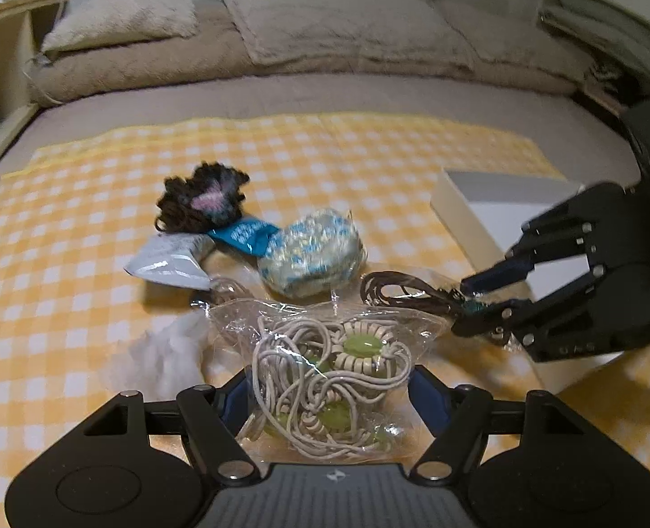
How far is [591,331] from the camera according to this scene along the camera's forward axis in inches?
4.81

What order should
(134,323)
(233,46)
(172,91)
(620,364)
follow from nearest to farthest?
(134,323), (620,364), (172,91), (233,46)

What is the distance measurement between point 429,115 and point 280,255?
19.98 inches

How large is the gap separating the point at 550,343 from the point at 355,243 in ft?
0.550

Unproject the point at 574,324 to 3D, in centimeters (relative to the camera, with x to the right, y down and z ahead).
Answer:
(12.8, 2.8, 13.6)

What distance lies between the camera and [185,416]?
0.079 m

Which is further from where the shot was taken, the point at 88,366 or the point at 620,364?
the point at 620,364

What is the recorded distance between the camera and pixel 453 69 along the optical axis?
2.775 ft

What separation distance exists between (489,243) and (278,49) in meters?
0.659

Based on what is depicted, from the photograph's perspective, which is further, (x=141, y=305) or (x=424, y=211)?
(x=424, y=211)

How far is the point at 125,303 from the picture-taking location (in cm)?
24.0

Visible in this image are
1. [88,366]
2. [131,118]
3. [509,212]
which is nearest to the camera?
[88,366]

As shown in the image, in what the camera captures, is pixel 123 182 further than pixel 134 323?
Yes

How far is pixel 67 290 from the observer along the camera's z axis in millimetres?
234

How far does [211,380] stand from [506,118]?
2.829 ft

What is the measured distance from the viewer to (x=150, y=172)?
372 mm

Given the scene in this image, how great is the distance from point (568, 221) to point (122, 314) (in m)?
0.337

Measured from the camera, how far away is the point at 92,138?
0.410 metres

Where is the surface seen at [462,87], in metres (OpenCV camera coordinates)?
(0.391, -0.526, 0.827)

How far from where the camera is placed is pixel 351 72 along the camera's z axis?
0.762m

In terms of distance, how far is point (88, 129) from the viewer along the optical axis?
44.4 cm

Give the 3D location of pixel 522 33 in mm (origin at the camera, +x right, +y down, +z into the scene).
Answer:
(768, -952, 931)

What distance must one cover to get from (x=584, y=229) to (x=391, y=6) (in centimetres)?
98.1
